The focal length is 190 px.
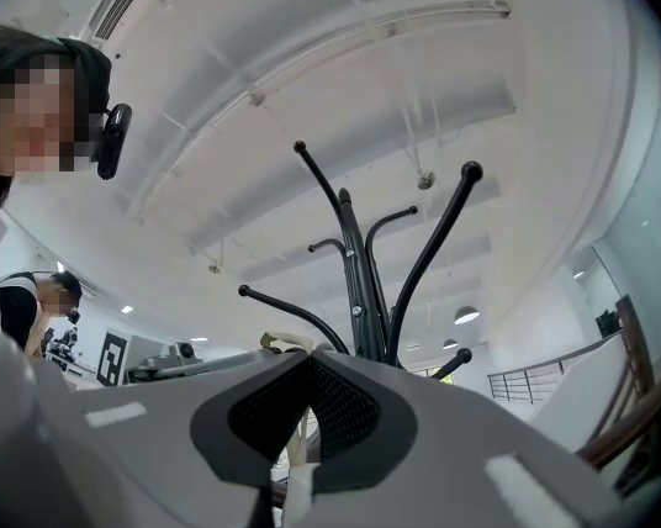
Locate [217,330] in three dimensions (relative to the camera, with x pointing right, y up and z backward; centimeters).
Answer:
(-225.5, -135.1, -324.9)

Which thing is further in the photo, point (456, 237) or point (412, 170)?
point (456, 237)

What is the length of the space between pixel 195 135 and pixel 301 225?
1875mm

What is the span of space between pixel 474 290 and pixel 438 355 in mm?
2853

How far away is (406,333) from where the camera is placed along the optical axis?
199.47 inches

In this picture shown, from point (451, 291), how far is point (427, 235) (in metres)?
1.854

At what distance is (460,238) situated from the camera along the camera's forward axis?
3.068 m

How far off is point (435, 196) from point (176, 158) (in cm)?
348.9

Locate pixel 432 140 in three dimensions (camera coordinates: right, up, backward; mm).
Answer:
(1220, 1440, -1823)

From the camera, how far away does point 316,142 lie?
6.182 feet

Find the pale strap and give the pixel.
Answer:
[294, 450]

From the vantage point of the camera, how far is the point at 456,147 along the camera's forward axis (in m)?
1.899

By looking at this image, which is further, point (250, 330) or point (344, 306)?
point (344, 306)

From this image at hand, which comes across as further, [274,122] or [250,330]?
[250,330]

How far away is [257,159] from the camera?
6.402ft

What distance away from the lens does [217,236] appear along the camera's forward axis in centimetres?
277.9

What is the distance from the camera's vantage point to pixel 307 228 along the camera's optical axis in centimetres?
292.8

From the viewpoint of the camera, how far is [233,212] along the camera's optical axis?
99.10 inches
